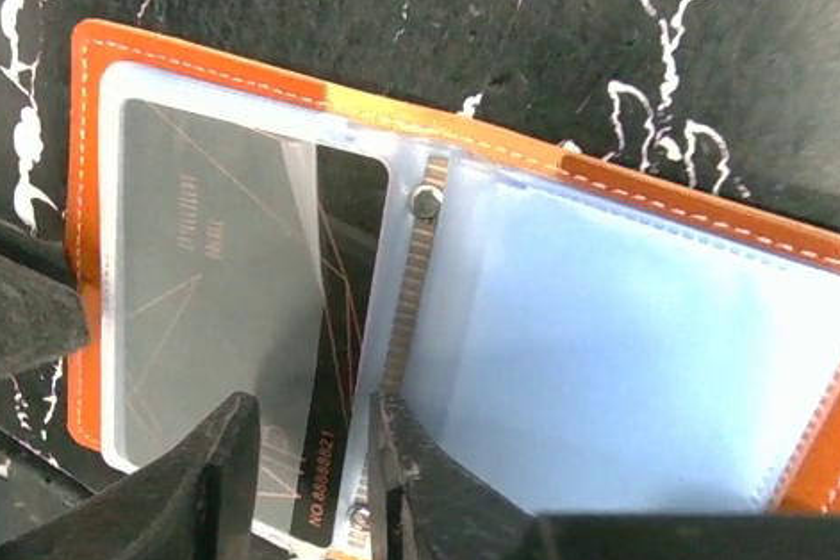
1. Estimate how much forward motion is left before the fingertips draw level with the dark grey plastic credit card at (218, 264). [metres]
0.021 metres
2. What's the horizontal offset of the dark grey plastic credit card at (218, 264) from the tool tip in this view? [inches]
left 0.7 inches
